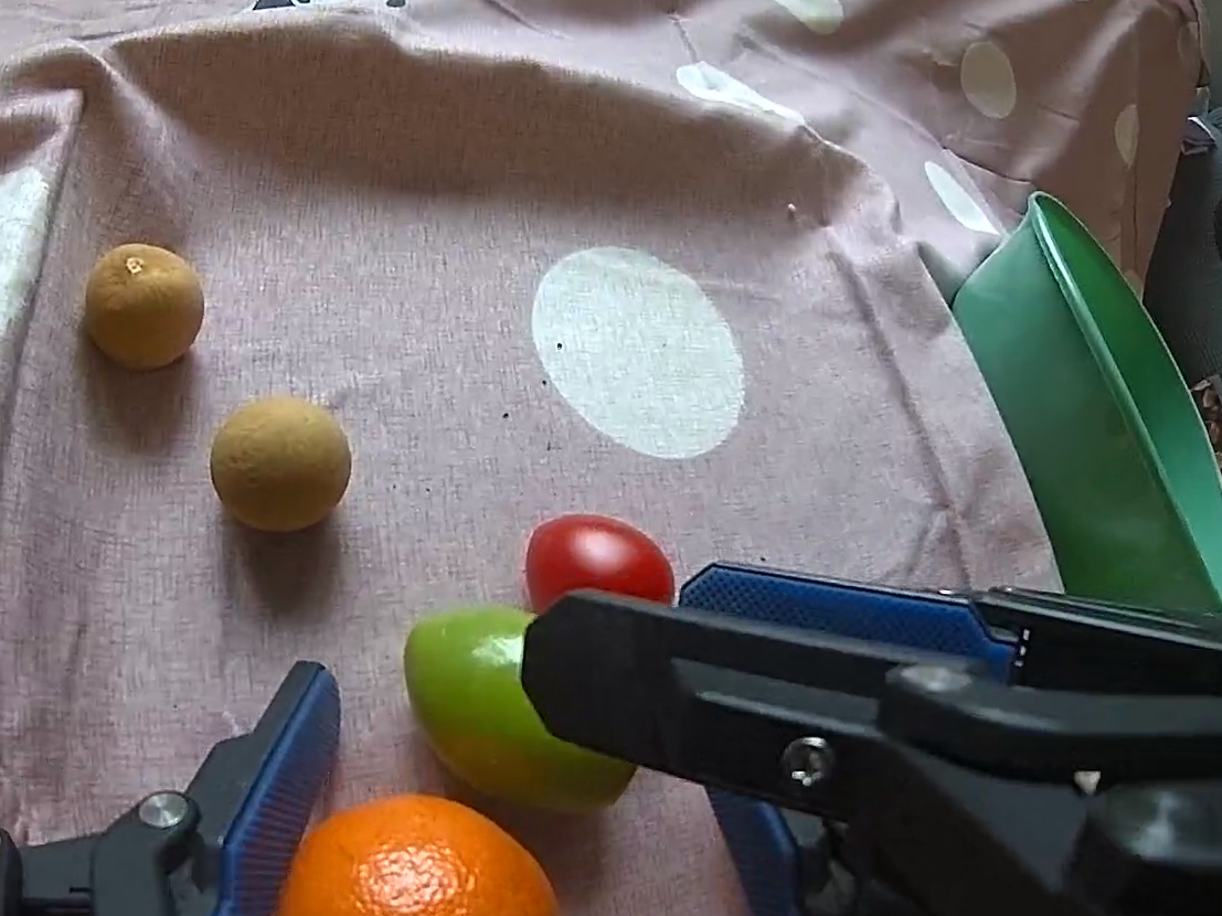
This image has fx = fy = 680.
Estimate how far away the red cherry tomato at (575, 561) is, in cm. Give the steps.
True size ≈ 2.8 cm
Edge pixels: (524, 564), (665, 556)
Size in the image = √((665 - 524)² + (564 - 556)²) = 141 px
Distance from the camera = focal length · true size / size in the image = 680 · 2.8 / 141 = 13.5 cm
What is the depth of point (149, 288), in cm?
11.4
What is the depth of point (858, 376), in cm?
19.8
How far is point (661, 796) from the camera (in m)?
0.134
